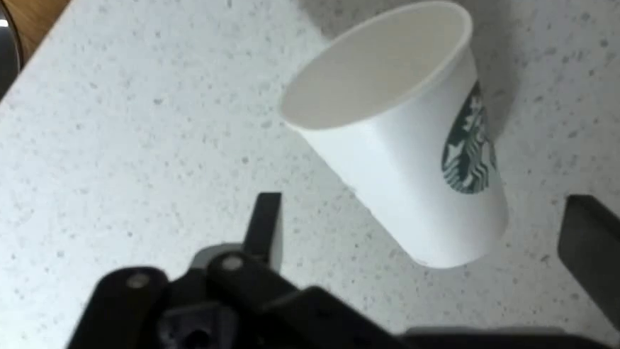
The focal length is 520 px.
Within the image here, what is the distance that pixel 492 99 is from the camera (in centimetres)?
23.7

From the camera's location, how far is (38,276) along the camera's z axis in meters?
0.315

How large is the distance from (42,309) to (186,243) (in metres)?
0.111

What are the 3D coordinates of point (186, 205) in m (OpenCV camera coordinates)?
(-0.066, 0.016, 0.280)

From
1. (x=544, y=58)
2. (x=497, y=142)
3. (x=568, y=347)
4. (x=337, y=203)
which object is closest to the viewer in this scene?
(x=568, y=347)

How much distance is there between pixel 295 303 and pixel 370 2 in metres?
0.162

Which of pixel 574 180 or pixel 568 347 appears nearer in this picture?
pixel 568 347

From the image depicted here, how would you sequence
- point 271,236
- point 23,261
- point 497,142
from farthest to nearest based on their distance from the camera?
point 23,261
point 497,142
point 271,236

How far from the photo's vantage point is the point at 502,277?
11.24 inches

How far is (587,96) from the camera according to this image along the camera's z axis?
233 millimetres

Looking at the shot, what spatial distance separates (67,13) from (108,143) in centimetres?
6.5

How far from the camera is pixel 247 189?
272 mm

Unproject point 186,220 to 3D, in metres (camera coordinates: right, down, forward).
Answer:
(-0.067, 0.025, 0.285)

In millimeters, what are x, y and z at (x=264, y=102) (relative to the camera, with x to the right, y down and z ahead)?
(-22, -34, 248)

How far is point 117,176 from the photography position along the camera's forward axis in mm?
276

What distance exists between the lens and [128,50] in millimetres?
241

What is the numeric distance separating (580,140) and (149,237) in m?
0.229

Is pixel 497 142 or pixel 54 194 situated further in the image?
pixel 54 194

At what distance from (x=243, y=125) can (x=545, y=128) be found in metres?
0.144

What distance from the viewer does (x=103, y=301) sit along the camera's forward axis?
10.2 cm

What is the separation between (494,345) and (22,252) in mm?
292

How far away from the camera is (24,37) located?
1251 mm

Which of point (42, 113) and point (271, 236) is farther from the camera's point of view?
point (42, 113)
